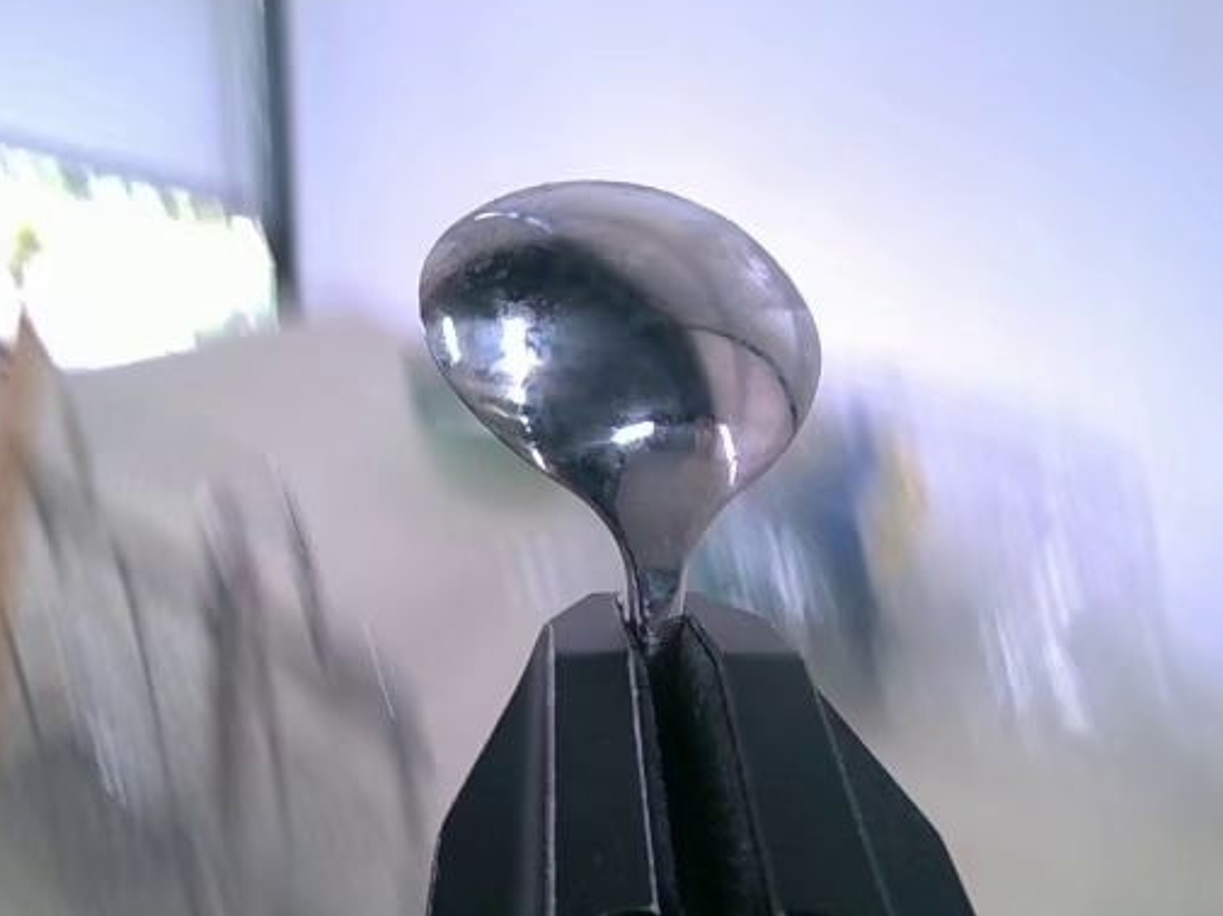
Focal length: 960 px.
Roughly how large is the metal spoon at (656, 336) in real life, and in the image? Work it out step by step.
True span ~ 3.8 cm
Edges: (518, 453), (761, 249)
Span in pixels = sqrt((761 - 518)**2 + (453 - 249)**2) = 317 px
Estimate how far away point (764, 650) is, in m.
0.078
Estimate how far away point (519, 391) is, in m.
0.107
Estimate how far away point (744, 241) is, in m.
0.113
